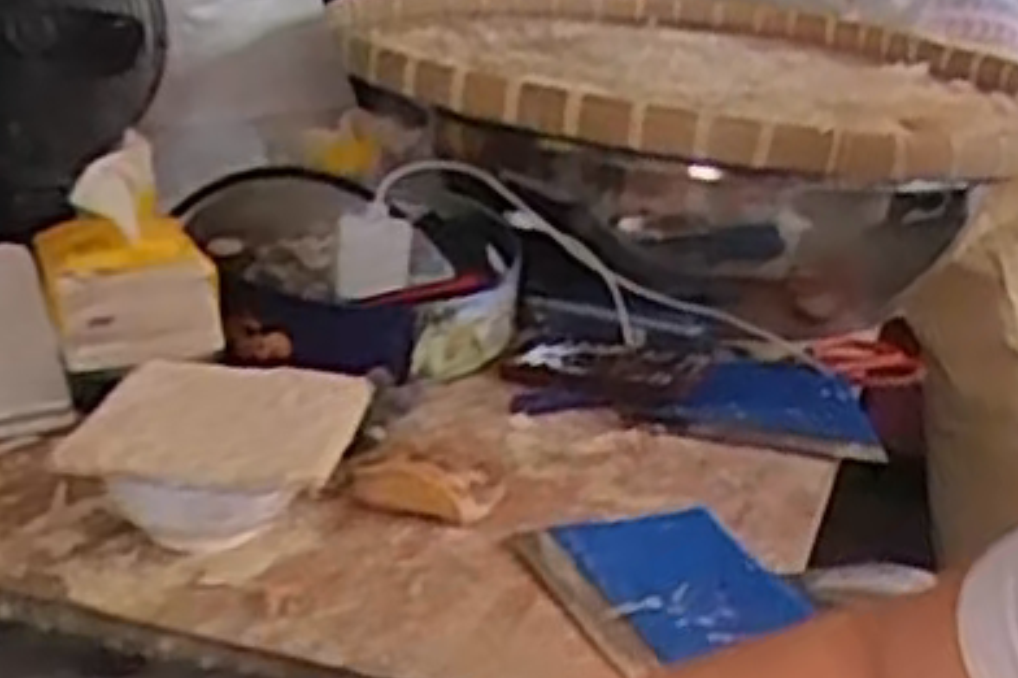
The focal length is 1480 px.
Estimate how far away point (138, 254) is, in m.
0.947
